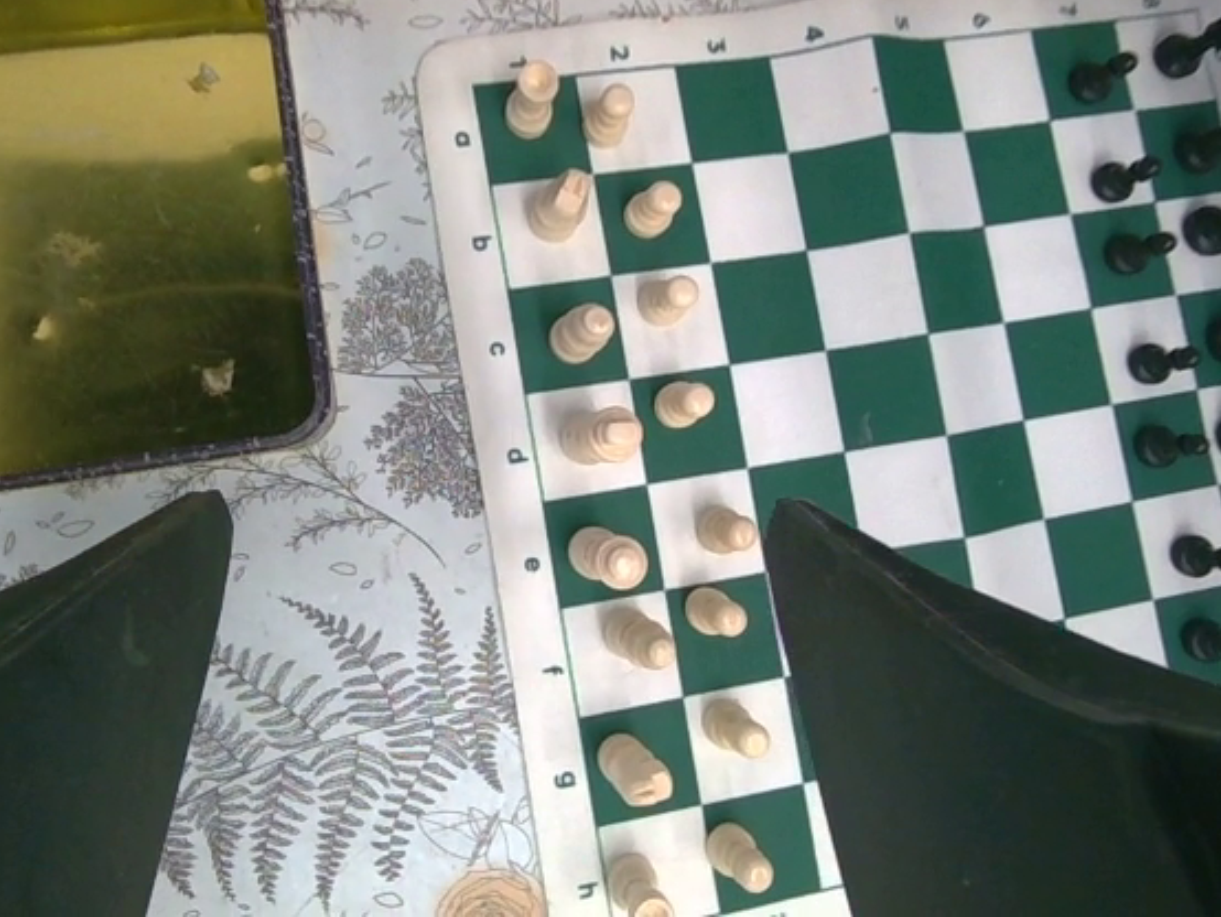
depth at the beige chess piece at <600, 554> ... 28.3 centimetres
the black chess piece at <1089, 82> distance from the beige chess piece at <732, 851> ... 31.2 centimetres
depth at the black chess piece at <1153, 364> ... 35.3 centimetres
